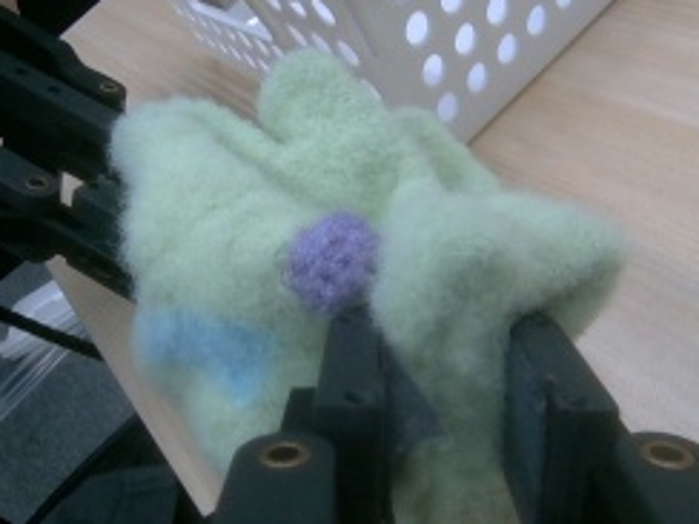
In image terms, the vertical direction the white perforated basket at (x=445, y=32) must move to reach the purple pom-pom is down.
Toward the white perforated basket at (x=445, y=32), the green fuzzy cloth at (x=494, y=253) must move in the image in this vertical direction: up.
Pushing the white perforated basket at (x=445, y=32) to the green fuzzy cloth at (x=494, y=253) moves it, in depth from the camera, closer
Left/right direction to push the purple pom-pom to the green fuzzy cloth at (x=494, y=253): right.
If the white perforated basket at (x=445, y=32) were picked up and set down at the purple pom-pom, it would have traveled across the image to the left.
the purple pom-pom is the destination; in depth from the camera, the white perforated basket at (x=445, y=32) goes closer
